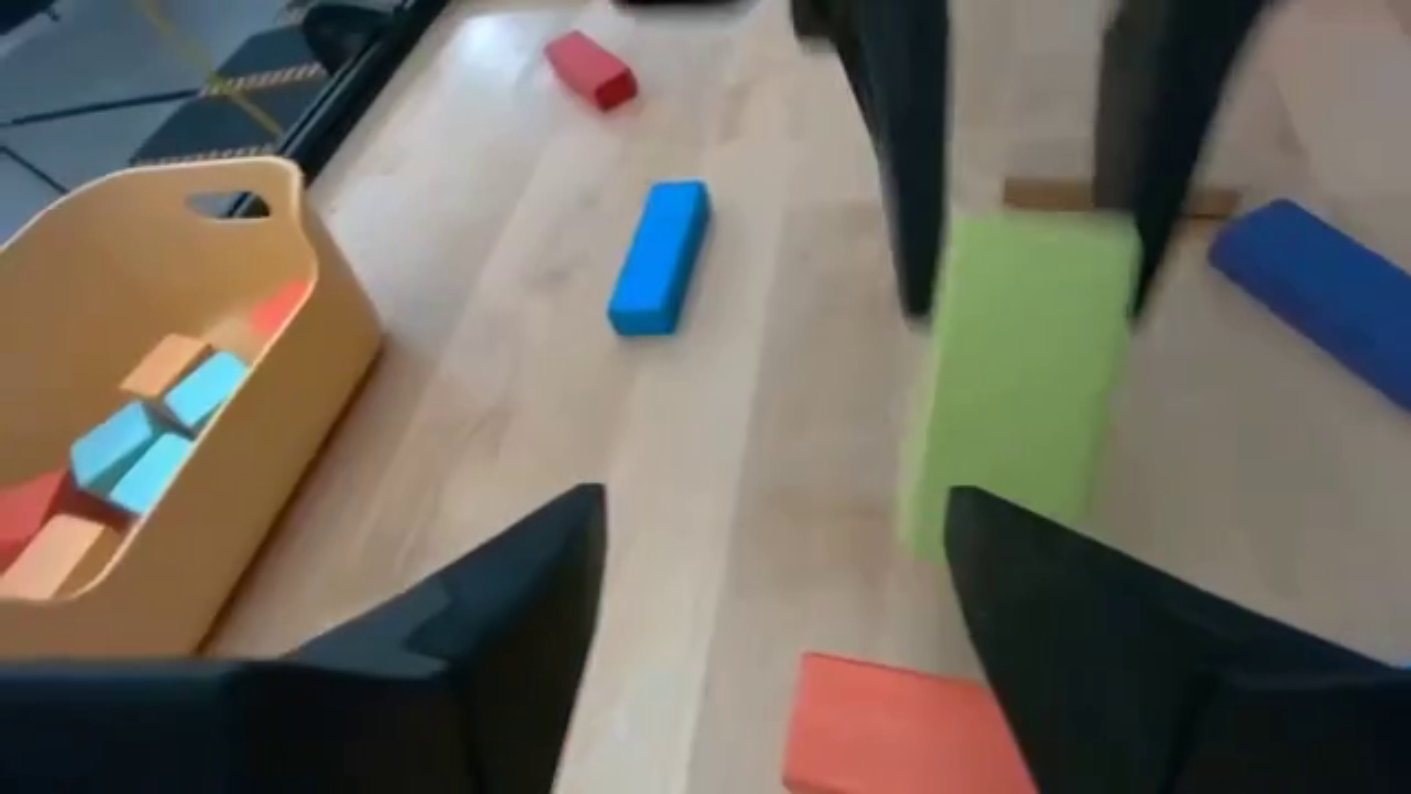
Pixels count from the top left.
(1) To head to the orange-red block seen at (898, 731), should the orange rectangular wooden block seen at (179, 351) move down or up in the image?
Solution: down
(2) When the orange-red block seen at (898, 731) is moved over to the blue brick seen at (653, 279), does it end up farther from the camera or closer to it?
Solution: farther
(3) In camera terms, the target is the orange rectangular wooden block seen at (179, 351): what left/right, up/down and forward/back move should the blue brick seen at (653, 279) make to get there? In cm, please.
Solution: 20 left, 3 down, 2 forward
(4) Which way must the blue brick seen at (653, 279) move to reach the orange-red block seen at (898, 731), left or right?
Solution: right
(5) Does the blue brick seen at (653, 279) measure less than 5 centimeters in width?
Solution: Yes.
